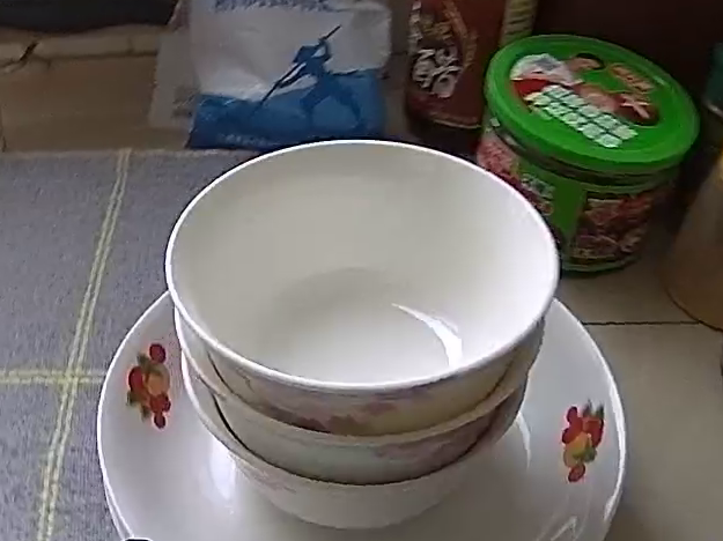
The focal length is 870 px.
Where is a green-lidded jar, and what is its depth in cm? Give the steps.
Location: (589, 127)
Opposite edges: (486, 104), (667, 195)
Span in pixels = sqrt((667 - 486)**2 + (195 - 104)**2) = 203 px
Physical span ~ 9.5 cm
Distance from the camera = focal length * physical span / span in pixels = 870 * 9.5 / 203 = 40.7 cm
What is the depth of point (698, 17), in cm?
43.7
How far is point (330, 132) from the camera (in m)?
0.44
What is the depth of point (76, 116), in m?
0.47
